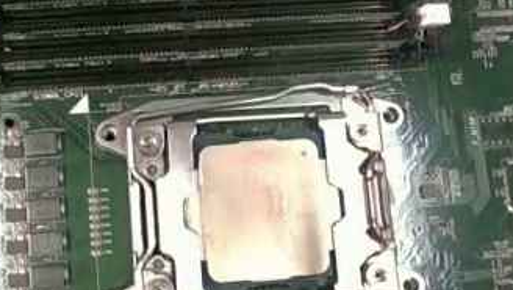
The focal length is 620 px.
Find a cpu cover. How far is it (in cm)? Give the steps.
Location: (154, 201)
Opposite edges: (132, 217), (390, 205)
Apparent span = √((390 - 132)² + (217 - 205)²) = 258 px
Physical span ≈ 8.2 cm
Distance = focal length · physical span / apparent span = 620 · 8.2 / 258 = 19.7 cm
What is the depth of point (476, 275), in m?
0.202
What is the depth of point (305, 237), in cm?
19.4
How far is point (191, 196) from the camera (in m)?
0.195
